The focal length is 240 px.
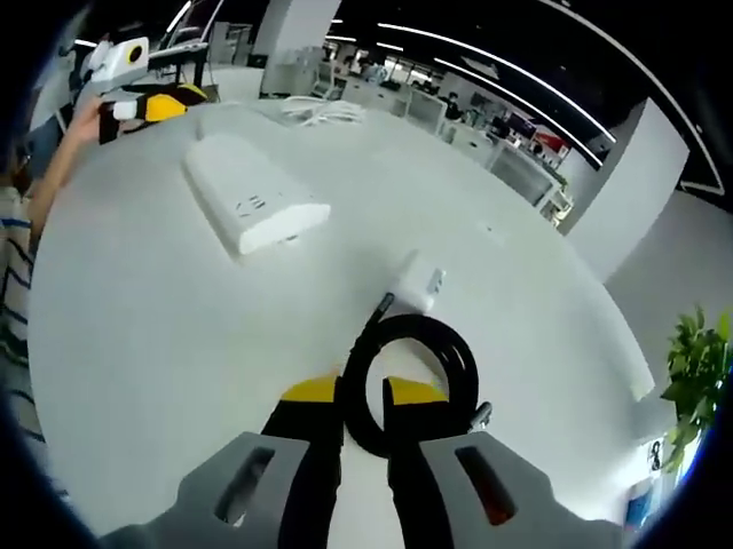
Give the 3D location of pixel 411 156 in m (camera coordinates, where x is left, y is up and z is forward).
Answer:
(-0.107, 0.270, 0.499)

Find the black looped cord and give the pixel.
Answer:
(463, 375)

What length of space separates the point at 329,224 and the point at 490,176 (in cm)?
74.4

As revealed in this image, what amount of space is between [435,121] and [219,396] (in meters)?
2.40

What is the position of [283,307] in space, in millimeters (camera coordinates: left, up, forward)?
(59, -23, 169)

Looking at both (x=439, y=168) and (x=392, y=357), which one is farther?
(x=439, y=168)

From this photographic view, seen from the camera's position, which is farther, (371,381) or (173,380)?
(371,381)

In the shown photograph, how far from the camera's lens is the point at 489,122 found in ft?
12.03

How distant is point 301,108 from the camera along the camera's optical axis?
43.2 cm

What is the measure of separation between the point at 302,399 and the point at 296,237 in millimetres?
167

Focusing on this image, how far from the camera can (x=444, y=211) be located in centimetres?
35.5

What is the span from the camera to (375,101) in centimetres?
221.7

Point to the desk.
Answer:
(149, 320)

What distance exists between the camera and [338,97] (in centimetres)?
249.4

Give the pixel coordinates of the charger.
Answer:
[419,283]

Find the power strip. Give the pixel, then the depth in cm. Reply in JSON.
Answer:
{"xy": [253, 206], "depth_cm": 18.2}

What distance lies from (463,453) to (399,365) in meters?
0.12

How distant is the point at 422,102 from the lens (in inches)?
72.89

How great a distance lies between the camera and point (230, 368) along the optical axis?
0.405 ft

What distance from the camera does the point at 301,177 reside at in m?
0.29
